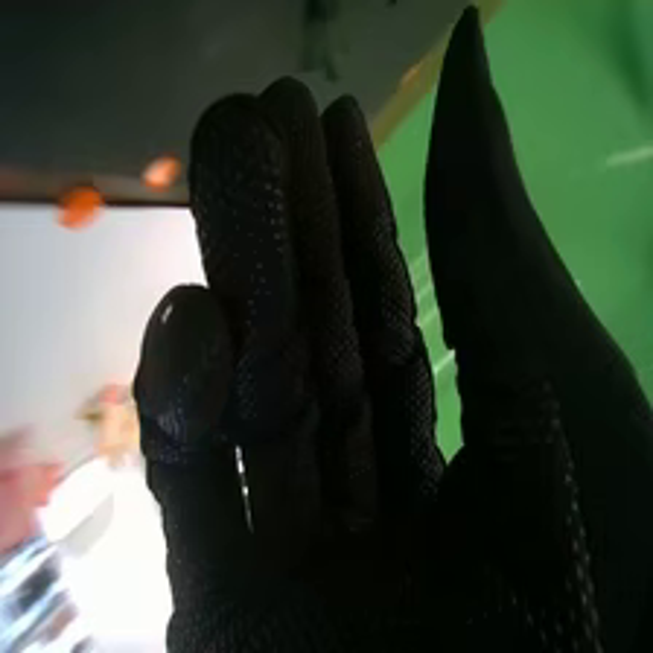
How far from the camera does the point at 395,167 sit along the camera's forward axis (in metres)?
0.446
